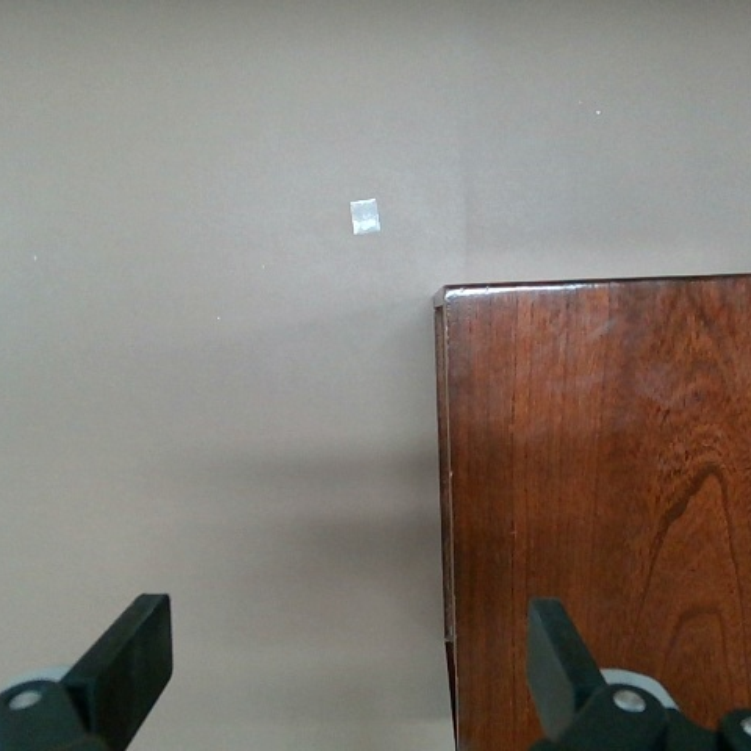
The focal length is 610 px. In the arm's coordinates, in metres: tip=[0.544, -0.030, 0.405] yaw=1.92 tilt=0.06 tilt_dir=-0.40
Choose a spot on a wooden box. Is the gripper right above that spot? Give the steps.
Wooden box: pixel (661, 510)
Spot straight below the gripper: (396, 391)
Error right in the image ~ 0.166 m
Error up in the image ~ -0.047 m
Image right, in the arm's axes = (cos(yaw), sin(yaw)) = (cos(1.92), sin(1.92)) = (-0.342, 0.940)
Image up, in the arm's axes = (-sin(yaw), cos(yaw)) = (-0.940, -0.342)
Move = error right * image right + error up * image up = 0.166 * (-0.342, 0.940) + (-0.047) * (-0.940, -0.342) = (-0.013, 0.172) m
Goal = tip + move = (0.544, -0.030) + (-0.013, 0.172) = (0.531, 0.142) m
Length of the move = sqrt((-0.013)**2 + 0.172**2) = 0.172 m
Lined up (within 0.02 m)? 0.172 >= 0.02, so no
